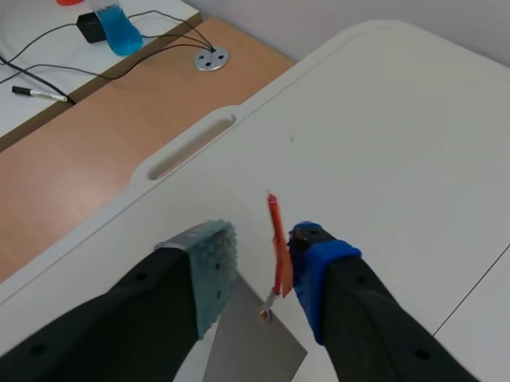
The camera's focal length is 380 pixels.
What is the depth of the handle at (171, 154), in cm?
37.7
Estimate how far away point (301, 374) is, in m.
0.26
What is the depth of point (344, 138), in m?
0.35
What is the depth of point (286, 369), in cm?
14.7
